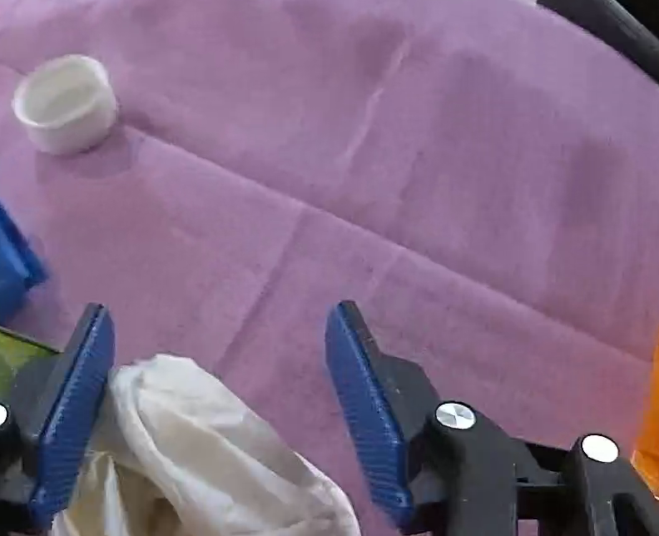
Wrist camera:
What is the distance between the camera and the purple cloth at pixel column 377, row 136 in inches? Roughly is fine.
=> 8 inches
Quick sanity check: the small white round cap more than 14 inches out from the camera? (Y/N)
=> N
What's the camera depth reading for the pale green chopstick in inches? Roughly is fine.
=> The camera can't see the pale green chopstick from here.
